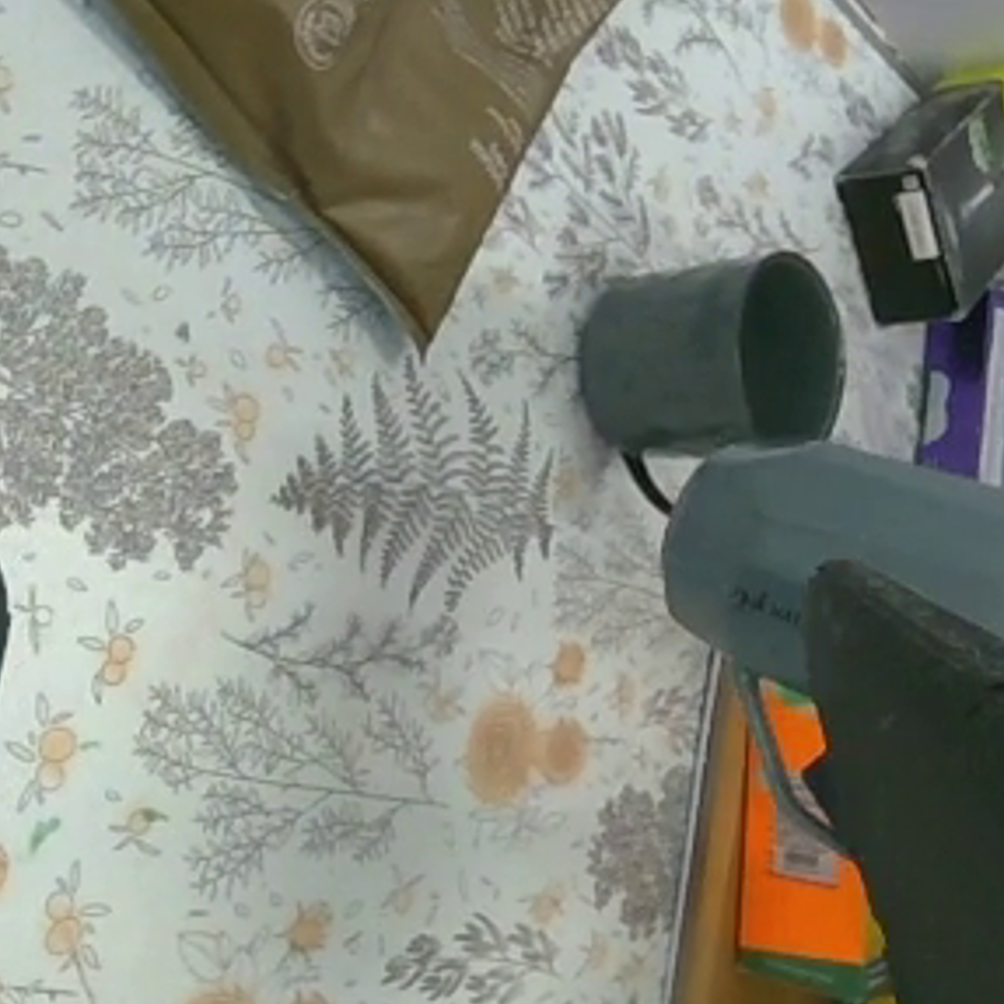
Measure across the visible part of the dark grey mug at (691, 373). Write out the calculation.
Actual span ≈ 12.0 cm
Opposite edges: (593, 422), (835, 304)
Span in the image = sqrt((835 - 593)^2 + (422 - 304)^2) = 269 px
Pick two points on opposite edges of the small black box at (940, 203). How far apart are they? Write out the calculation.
Actual span ≈ 12.7 cm
Opposite edges: (913, 109), (971, 307)
Span in the image = sqrt((971 - 913)^2 + (307 - 109)^2) = 206 px
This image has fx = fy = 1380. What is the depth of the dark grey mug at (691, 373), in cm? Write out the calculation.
Depth = focal length * actual span / span in the image = 1380 * 12.0 / 269 = 61.6 cm
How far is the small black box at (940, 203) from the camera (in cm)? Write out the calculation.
Depth = focal length * actual span / span in the image = 1380 * 12.7 / 206 = 85.1 cm
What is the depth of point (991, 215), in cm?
82.7
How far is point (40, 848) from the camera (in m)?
0.43
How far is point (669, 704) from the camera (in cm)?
66.8
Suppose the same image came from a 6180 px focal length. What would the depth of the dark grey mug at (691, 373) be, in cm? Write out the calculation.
Depth = focal length * actual span / span in the image = 6180 * 12.0 / 269 = 275.7 cm
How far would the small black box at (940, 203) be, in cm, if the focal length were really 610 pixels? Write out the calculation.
Depth = focal length * actual span / span in the image = 610 * 12.7 / 206 = 37.6 cm
